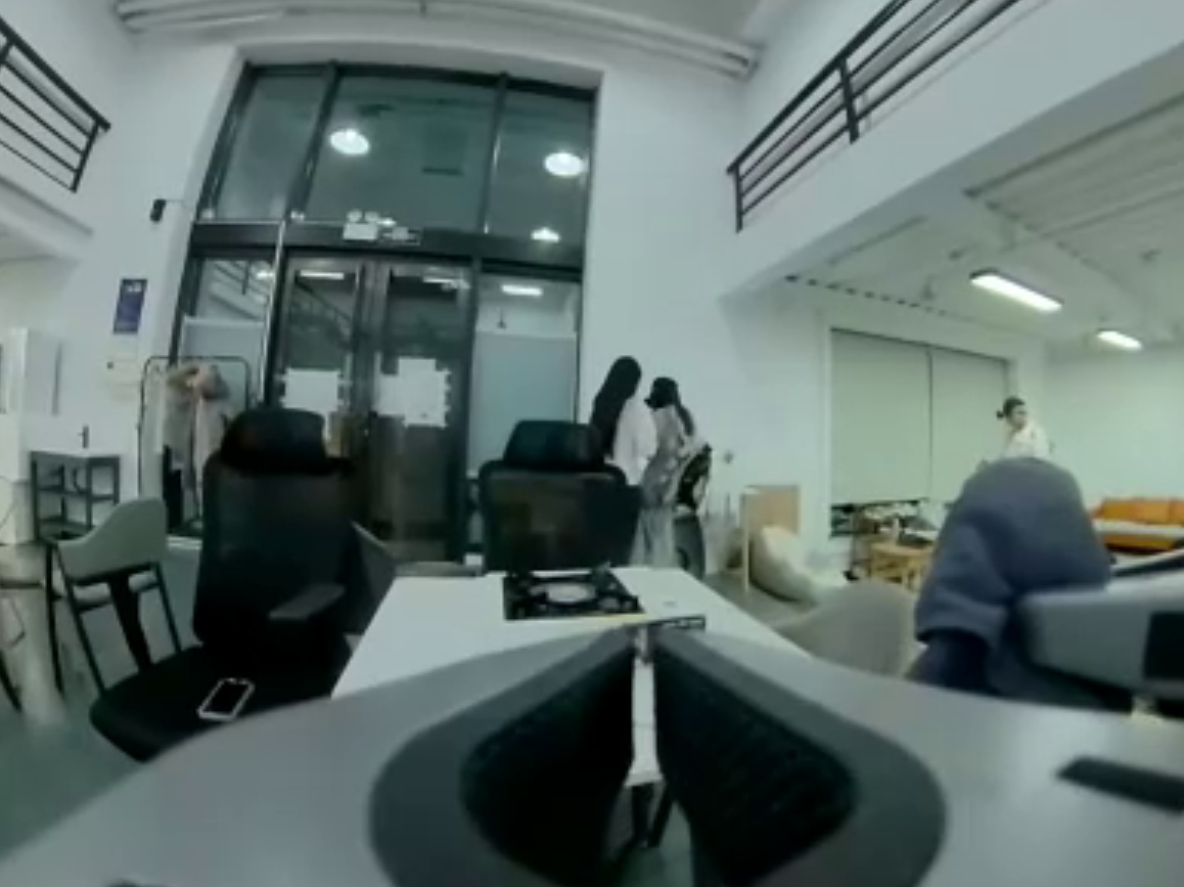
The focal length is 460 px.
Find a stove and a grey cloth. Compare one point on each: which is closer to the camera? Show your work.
Stove: pixel (572, 593), depth ≈ 73.8 cm
Grey cloth: pixel (1013, 538), depth ≈ 13.9 cm
Compare the depths: 13.9 < 73.8
Answer: grey cloth
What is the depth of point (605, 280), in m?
3.73
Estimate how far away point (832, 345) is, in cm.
442.7
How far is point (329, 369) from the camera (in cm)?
327.5
